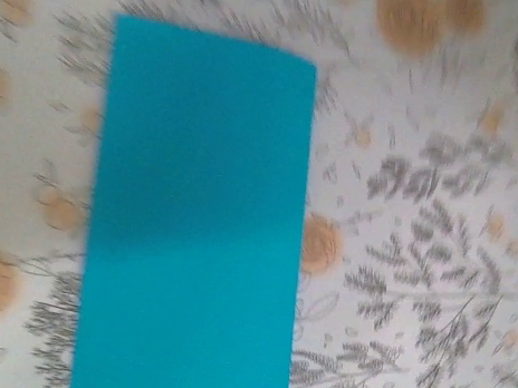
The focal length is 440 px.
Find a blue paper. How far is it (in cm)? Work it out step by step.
Pixel: (186, 323)
Edge pixels: (88, 238), (298, 261)
Apparent span = √((298 − 88)² + (261 − 238)²) = 211 px
Real span ≈ 9.7 cm
Depth = focal length × real span / apparent span = 440 × 9.7 / 211 = 20.2 cm
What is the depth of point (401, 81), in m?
0.238
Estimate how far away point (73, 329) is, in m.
0.180
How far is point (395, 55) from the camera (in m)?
0.237
